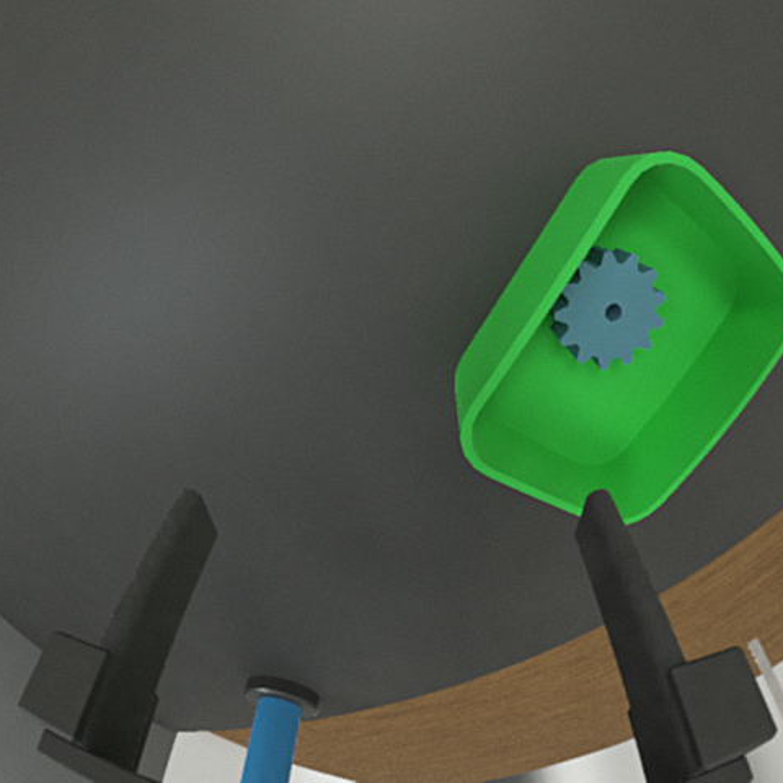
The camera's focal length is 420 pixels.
**Determine the left-right offset of the surface at column 420, row 576 from the fingertips. Give it in cm.**
The lateral move that lines the hand up with the surface at column 420, row 576 is 0.5 centimeters to the right.

**how far is the hand from the gear seen at column 594, row 299 at the finger tips
Give it in cm.**
Right now, the gear seen at column 594, row 299 is 12.3 centimeters from the gripper tips.

**In the wrist-mounted camera's picture, how far above or below the tool's aim does the surface at column 420, row 576 appear (cm)?**
To line the gripper up with the surface at column 420, row 576 in its own frame, it must move 16.2 centimeters down.

**How far to the left or right of where the gripper is pointing is the tray seen at column 666, row 389 (cm)?**
Compared with the fingertips, the tray seen at column 666, row 389 sits off to the side by 14.0 centimeters to the right.

**Do you need to move left to be aligned with the surface at column 214, row 336?**
Yes.

**For alignment with the surface at column 410, row 12, how should the TCP move across and up or down in its own frame (cm)?**
To aim the arm at the surface at column 410, row 12, jog it 0.5 centimeters to the right and 16.1 centimeters up.

